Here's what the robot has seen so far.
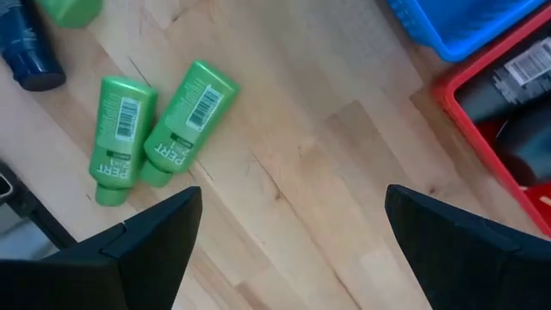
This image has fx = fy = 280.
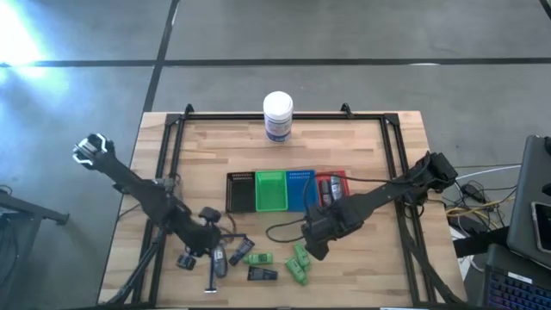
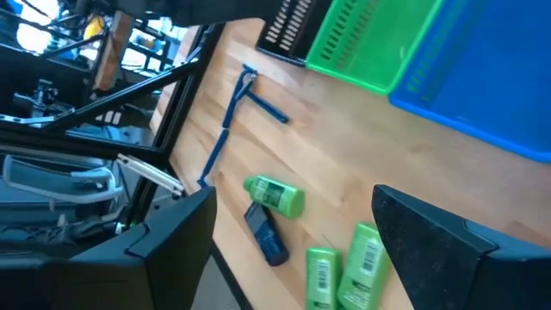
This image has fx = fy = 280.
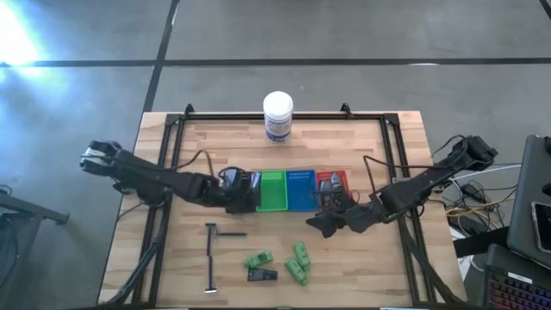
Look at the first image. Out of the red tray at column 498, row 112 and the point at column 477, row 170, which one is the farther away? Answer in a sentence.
Of the red tray at column 498, row 112 and the point at column 477, row 170, the one farther from the camera is the point at column 477, row 170.

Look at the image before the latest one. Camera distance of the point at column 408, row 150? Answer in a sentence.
The range from the camera to the point at column 408, row 150 is 268 millimetres.

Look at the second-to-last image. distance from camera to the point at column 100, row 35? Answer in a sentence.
The camera depth at the point at column 100, row 35 is 1432 millimetres.

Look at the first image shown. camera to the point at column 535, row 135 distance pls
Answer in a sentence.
The range from the camera to the point at column 535, row 135 is 162 millimetres.

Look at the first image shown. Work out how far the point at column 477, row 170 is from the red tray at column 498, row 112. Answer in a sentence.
Going straight from the point at column 477, row 170 to the red tray at column 498, row 112 covers 53 millimetres.

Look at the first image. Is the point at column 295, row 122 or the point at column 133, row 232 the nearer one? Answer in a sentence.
Looking at the point at column 295, row 122 and the point at column 133, row 232, the camera sits closer to the point at column 133, row 232.

